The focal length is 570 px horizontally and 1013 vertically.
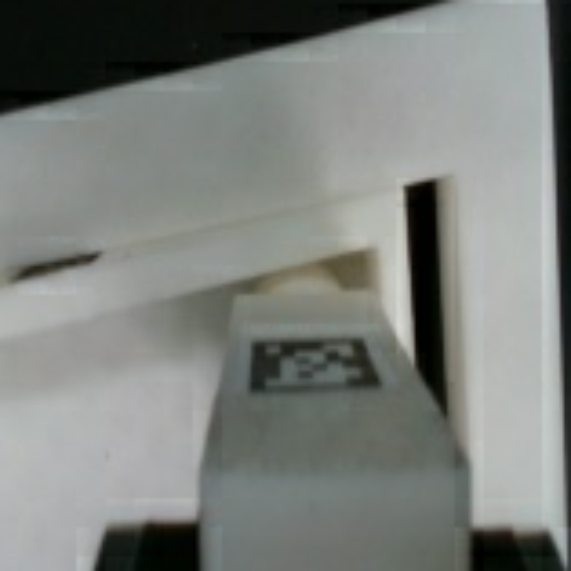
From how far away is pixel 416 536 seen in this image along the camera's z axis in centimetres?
6.5

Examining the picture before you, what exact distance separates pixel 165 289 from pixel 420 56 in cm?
6.2

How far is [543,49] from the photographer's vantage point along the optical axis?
11.7 centimetres

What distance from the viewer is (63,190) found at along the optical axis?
5.14 inches

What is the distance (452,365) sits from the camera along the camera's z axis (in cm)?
12.8

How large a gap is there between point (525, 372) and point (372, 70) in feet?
0.162

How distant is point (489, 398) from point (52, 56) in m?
0.121

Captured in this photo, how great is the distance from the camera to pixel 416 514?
6.5 centimetres

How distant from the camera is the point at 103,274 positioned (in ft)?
0.428

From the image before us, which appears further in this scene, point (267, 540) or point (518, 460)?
point (518, 460)

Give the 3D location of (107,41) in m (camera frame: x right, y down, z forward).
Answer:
(-0.047, -0.036, 0.152)

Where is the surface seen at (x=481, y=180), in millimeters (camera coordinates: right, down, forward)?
(41, -13, 121)

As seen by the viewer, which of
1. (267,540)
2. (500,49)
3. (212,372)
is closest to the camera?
(267,540)

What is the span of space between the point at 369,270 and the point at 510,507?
4.3 cm

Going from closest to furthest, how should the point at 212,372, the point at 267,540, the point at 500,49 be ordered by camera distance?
the point at 267,540 → the point at 500,49 → the point at 212,372

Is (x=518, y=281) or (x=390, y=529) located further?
(x=518, y=281)

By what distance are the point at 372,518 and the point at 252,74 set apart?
0.240ft

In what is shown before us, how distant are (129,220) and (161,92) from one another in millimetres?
18

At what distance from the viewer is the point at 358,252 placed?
131 mm

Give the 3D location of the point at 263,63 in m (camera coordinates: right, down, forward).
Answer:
(-0.005, -0.027, 0.123)

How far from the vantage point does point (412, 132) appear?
0.399 ft

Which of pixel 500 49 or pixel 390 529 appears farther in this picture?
pixel 500 49

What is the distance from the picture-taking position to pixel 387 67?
0.120 meters
